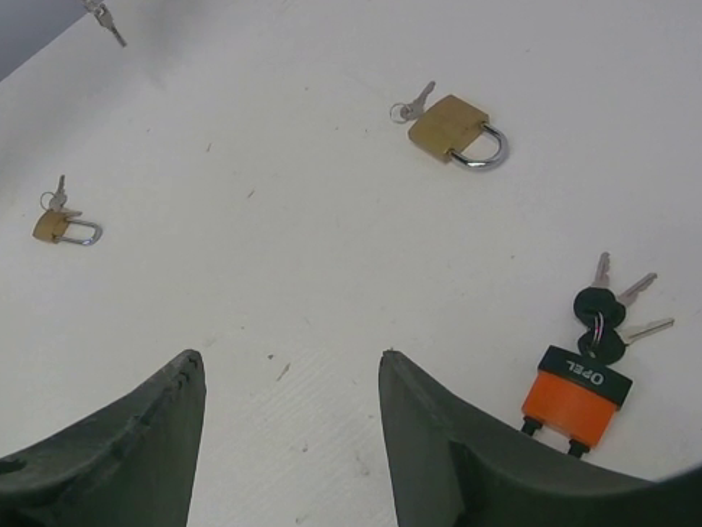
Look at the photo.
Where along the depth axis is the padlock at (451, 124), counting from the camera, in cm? 42.2 centimetres
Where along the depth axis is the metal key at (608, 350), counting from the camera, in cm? 31.9 centimetres
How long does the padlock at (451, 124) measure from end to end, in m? 0.072 metres
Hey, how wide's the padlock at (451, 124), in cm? 4.4 centimetres
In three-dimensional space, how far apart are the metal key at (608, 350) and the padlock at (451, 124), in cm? 20.0 centimetres
